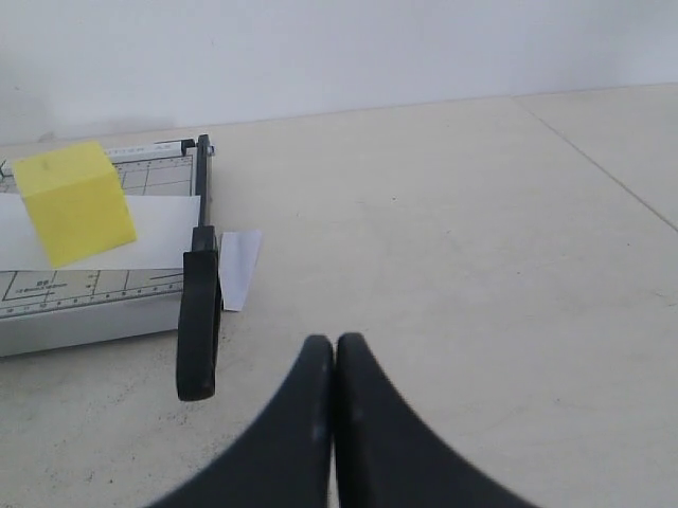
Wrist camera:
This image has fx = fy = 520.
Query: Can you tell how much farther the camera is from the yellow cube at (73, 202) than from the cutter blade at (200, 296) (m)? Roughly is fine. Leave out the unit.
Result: 0.06
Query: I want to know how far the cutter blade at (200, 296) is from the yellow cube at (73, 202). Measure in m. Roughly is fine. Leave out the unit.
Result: 0.13
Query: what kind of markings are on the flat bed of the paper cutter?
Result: dark grid lines
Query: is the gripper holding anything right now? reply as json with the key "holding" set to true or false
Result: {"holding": false}
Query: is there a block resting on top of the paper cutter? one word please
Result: yes
